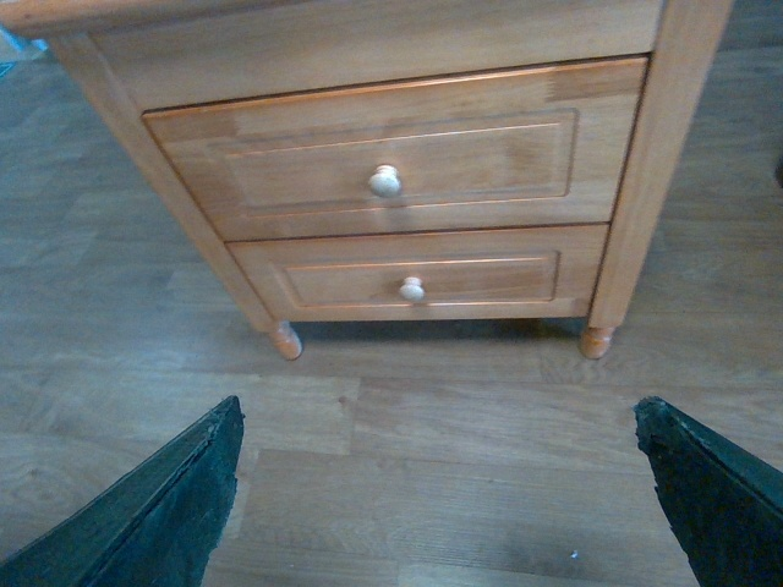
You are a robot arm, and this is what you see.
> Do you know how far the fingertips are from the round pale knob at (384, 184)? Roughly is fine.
Right now, the round pale knob at (384, 184) is 31 centimetres from the gripper tips.
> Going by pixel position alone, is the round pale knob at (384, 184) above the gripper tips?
Yes.
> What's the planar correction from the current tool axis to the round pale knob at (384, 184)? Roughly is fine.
Aligning the claw with the round pale knob at (384, 184) in the gripper's own frame takes 2 centimetres to the left and 5 centimetres down.
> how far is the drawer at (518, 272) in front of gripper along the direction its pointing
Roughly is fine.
Depth-wise, along the approach, the drawer at (518, 272) lies in front of the fingers by 36 centimetres.
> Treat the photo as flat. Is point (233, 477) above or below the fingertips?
Point (233, 477) appears below the fingertips in the photo.
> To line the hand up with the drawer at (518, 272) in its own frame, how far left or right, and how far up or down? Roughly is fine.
The alignment correction needed for the drawer at (518, 272) in the tool frame is 12 centimetres to the right and 15 centimetres down.
